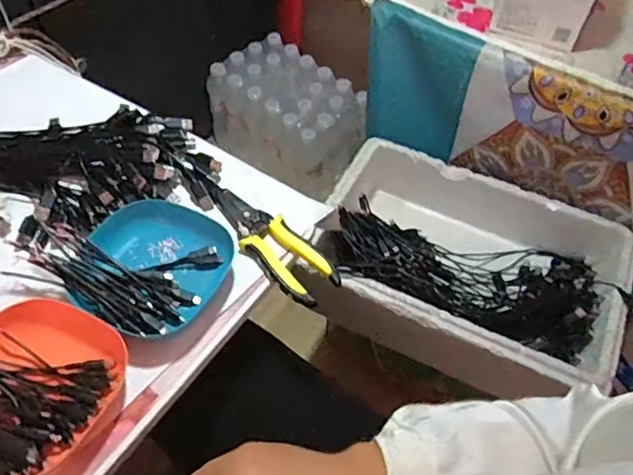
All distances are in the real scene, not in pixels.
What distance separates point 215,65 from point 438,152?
582 millimetres

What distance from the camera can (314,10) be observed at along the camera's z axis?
115.3 cm

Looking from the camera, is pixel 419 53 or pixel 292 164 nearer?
pixel 419 53

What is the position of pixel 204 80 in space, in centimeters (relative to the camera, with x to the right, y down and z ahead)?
(-25.3, -35.4, 121.7)

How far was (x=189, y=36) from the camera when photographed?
3.818ft

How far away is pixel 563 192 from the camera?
2.666 ft

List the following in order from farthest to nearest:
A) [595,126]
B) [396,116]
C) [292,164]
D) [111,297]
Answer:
[292,164], [396,116], [595,126], [111,297]

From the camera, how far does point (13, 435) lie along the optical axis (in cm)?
41.8

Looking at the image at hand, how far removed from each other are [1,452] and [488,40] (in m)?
0.72

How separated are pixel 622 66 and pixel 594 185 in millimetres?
165

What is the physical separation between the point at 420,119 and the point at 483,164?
0.12 metres

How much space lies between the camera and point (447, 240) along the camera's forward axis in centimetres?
92.8

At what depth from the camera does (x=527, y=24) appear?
2.398 feet

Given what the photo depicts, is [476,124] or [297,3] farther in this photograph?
[297,3]

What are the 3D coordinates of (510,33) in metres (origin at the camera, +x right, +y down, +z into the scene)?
(0.272, -0.286, 0.748)

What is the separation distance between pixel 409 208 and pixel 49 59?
59.1 centimetres

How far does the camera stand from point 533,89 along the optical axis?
728 millimetres

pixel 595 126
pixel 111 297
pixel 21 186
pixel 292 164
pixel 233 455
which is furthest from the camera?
pixel 292 164

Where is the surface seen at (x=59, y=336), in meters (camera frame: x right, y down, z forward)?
(-0.228, 0.087, 0.478)

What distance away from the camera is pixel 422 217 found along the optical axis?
926 millimetres

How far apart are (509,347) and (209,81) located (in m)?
0.88

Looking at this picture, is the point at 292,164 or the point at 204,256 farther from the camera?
the point at 292,164

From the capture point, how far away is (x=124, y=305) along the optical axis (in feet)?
1.62
